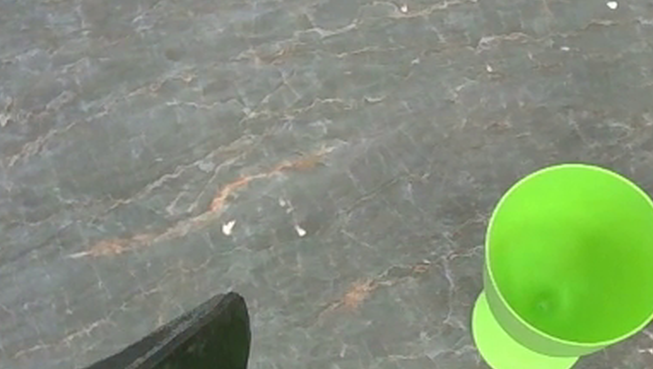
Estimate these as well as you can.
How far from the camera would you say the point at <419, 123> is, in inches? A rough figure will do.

About 20 inches from the camera.

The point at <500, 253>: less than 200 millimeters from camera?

Nope

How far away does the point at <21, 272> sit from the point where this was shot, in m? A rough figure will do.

Maybe 0.52 meters.

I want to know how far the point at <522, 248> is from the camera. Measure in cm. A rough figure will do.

Depth: 38 centimeters.

